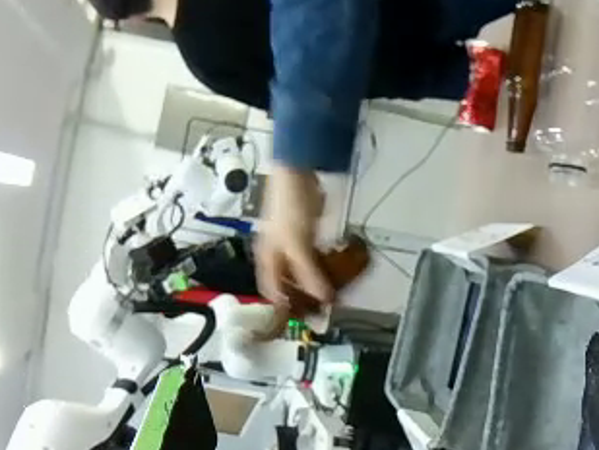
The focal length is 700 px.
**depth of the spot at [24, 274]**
4.573 m.

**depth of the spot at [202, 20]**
1.373 m.

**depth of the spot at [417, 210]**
2.288 m.

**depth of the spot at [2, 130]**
3.822 m.

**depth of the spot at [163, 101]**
5.564 m.

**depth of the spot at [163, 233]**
1.092 m.

